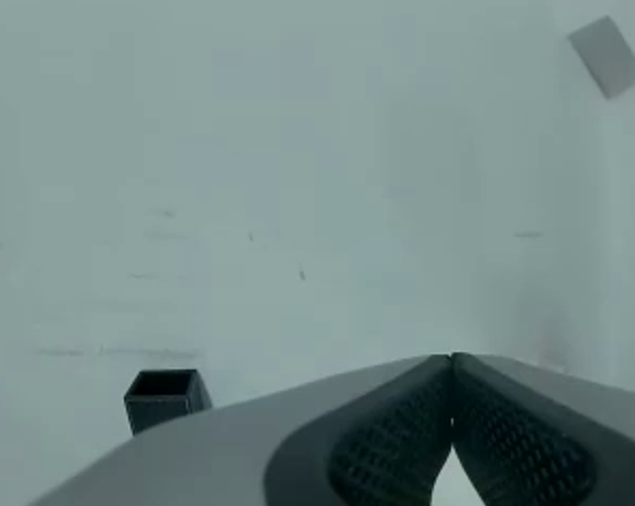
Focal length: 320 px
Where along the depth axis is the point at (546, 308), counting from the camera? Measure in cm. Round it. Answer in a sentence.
In this image, the depth of the point at (546, 308) is roughly 65 centimetres.
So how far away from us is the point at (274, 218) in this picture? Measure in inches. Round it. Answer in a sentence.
The point at (274, 218) lies at roughly 22 inches from the camera.
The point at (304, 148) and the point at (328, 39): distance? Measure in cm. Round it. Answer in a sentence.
The direct distance between the point at (304, 148) and the point at (328, 39) works out to 22 centimetres.
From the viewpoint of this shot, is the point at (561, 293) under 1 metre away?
yep
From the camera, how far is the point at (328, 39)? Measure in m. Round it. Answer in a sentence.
In this image, the depth of the point at (328, 39) is roughly 0.54 metres.
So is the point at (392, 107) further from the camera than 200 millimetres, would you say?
yep
